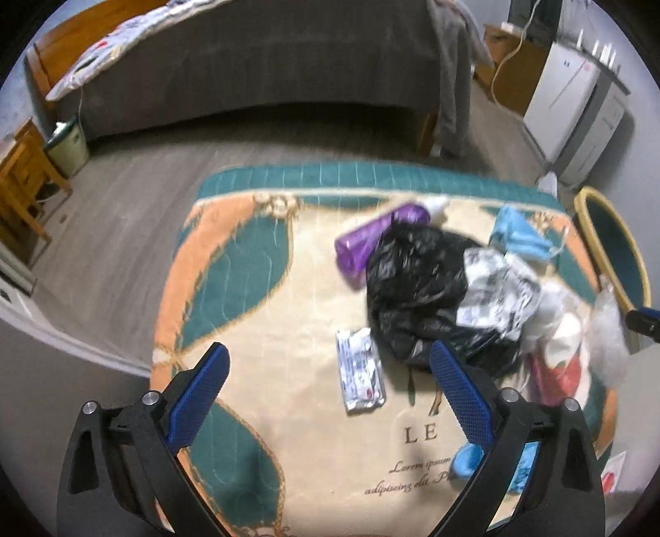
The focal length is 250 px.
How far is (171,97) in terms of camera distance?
0.580 m

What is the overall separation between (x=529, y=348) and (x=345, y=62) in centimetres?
65.4

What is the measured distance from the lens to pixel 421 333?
0.157m

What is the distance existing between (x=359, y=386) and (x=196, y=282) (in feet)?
0.519

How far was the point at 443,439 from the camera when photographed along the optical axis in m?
0.147

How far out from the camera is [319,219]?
0.760ft

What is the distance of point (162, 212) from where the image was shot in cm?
54.5

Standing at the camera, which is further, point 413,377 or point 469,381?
point 413,377

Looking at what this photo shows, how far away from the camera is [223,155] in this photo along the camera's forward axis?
0.641 metres

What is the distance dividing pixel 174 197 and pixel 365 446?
691mm

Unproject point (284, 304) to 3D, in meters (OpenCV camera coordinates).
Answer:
(-0.036, 0.024, 0.197)

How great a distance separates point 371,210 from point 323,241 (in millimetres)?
57

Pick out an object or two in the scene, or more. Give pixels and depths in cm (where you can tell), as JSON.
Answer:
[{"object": "bed", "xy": [248, 62], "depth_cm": 48.1}, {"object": "blue mask", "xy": [520, 236], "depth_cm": 20.0}, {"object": "patterned rug", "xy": [256, 298], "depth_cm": 19.9}, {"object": "small pail", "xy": [68, 145]}, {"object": "black plastic bag", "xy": [417, 281], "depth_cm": 17.1}, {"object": "silver sachet", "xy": [359, 380], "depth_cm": 16.4}]

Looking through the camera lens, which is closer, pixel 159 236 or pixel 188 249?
pixel 188 249

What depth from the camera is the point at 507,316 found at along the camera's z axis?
145 millimetres

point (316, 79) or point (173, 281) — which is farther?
point (316, 79)

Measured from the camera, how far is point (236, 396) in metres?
0.161

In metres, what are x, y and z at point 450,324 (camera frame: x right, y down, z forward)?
(0.081, 0.035, 0.156)
